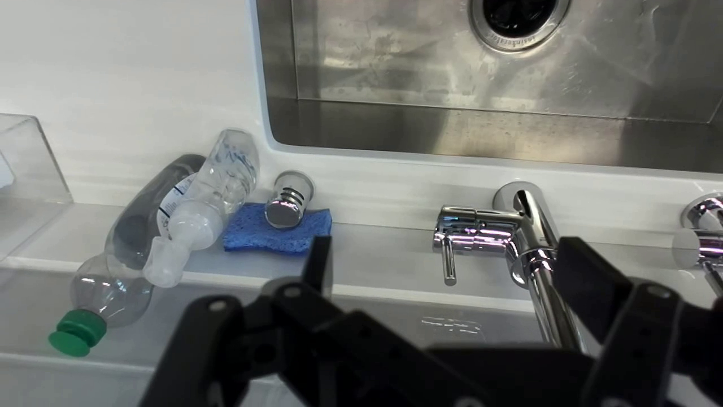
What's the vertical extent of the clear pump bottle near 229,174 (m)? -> 0.161 meters
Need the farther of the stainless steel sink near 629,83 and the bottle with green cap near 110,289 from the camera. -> the stainless steel sink
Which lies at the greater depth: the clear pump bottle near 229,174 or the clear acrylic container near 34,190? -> the clear acrylic container
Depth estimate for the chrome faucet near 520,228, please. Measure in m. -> 0.388 meters
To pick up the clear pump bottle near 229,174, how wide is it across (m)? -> 0.045 meters
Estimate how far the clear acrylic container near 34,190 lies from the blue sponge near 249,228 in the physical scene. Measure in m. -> 0.284 meters
